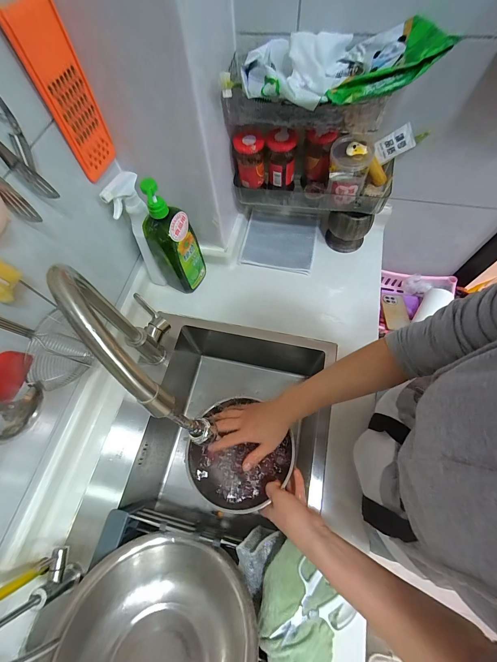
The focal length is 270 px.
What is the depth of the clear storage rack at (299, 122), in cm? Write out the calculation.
Edge pixels: (220, 99), (389, 99)
True size ≈ 35.1 cm
Size in pixels = 389 - 220 = 169 px
Distance from the camera = focal length · true size / size in pixels = 270 · 35.1 / 169 = 56.1 cm
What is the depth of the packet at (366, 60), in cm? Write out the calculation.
Edge pixels: (240, 69), (460, 39)
True size ≈ 34.7 cm
Size in pixels = √((460 - 240)² + (69 - 39)²) = 222 px
Distance from the camera = focal length · true size / size in pixels = 270 · 34.7 / 222 = 42.2 cm
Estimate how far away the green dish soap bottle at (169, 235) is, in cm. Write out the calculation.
Edge pixels: (146, 178), (193, 292)
True size ≈ 26.9 cm
Size in pixels = √((193 - 146)² + (292 - 178)²) = 123 px
Distance from the camera = focal length · true size / size in pixels = 270 · 26.9 / 123 = 59.0 cm
